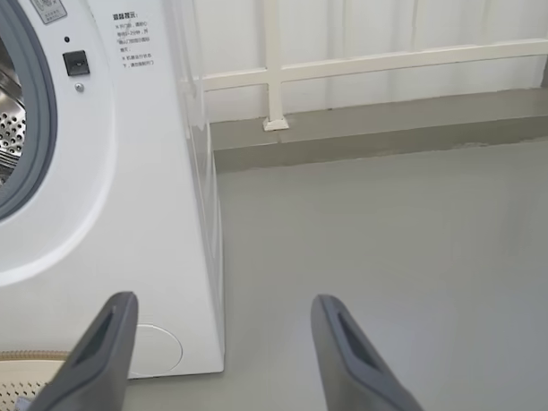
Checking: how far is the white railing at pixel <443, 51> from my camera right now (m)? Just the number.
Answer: 1.276
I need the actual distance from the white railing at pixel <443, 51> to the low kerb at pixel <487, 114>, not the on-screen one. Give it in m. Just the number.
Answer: 0.212
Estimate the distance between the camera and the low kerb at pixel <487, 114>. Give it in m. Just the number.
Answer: 1.320
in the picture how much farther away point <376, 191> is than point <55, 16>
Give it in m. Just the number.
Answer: 0.734
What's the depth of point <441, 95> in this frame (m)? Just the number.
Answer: 1.457
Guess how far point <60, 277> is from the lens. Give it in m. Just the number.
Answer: 0.499
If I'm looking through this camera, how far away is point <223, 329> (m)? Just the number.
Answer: 0.636
